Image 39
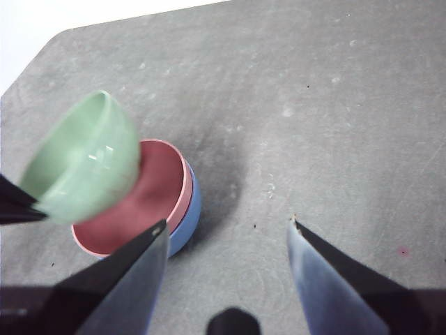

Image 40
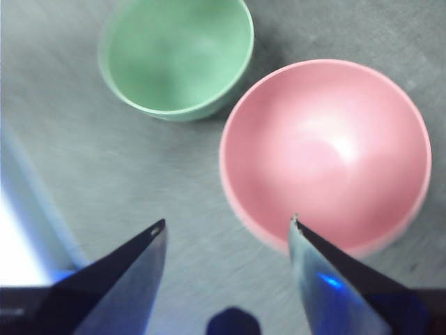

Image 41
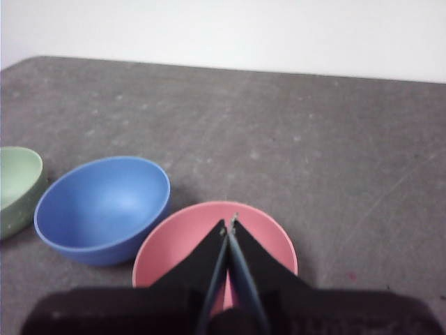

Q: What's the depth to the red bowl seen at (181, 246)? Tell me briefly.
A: Maybe 13.6 in.
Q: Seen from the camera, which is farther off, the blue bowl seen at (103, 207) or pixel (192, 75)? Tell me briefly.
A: I think pixel (192, 75).
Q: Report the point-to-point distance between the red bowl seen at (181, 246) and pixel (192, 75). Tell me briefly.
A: Approximately 21.4 in.
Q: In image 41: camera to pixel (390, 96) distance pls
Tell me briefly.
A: About 25.9 in from the camera.
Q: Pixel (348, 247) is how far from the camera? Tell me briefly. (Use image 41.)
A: I'd estimate 15.0 in.
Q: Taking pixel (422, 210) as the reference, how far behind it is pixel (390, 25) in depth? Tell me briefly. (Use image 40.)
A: Pixel (390, 25) is 1.8 in farther back.
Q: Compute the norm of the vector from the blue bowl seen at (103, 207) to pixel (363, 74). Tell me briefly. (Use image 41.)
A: Around 25.1 in.
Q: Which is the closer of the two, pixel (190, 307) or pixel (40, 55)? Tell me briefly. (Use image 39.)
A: The nearer one is pixel (190, 307).
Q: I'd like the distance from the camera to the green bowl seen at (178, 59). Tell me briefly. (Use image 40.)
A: I'd estimate 14.2 in.
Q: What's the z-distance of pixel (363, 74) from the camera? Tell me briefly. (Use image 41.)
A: Its depth is about 29.0 in.
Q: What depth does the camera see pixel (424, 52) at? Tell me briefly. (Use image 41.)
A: Approximately 26.5 in.
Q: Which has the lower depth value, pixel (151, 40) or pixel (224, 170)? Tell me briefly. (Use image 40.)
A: The closer one is pixel (224, 170).
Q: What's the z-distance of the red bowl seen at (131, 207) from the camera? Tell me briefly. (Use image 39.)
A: The depth is 16.7 in.
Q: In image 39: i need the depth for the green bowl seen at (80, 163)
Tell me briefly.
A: About 10.7 in from the camera.
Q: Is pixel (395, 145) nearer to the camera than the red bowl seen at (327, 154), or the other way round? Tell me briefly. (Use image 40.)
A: It looks like pixel (395, 145) is nearer.
